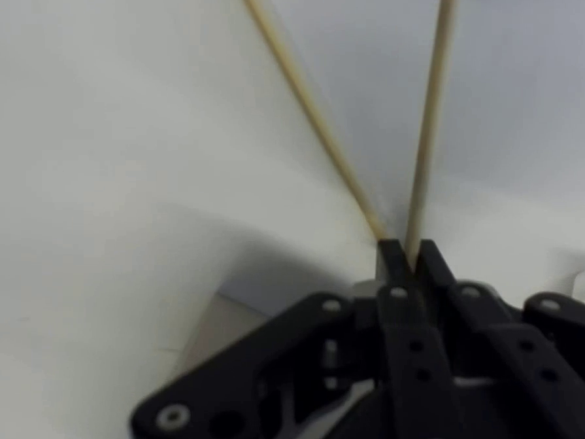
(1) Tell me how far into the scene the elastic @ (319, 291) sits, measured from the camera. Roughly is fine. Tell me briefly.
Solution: I can't see the elastic here.
(2) From the camera's viewpoint, is point (316, 70) closer in than point (86, 201)? Return a boolean.
Solution: true
(3) Could you estimate how far point (489, 164) is from the camera? Roughly is fine. Tell me briefly.
Solution: Approximately 18 cm.
